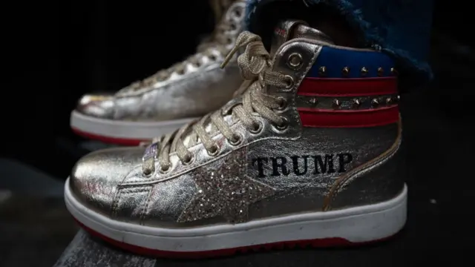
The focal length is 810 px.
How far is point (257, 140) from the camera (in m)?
0.695
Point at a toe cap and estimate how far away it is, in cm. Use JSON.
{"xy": [102, 176], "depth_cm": 72.0}
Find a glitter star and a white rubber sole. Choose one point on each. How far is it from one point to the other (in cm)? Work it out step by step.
Glitter star: at (225, 191), depth ~ 70.0 cm
White rubber sole: at (251, 231), depth ~ 70.3 cm
Gap in the image plane ~ 4.2 cm
Depth gap = 70.3 - 70.0 = 0.3 cm
Total distance = sqrt(gap in the image plane**2 + depth gap**2) = sqrt(4.2**2 + 0.3**2) = 4.2 cm
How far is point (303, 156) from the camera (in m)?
0.696
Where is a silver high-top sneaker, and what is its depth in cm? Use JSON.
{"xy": [261, 160], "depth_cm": 69.7}
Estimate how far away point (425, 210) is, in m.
0.794
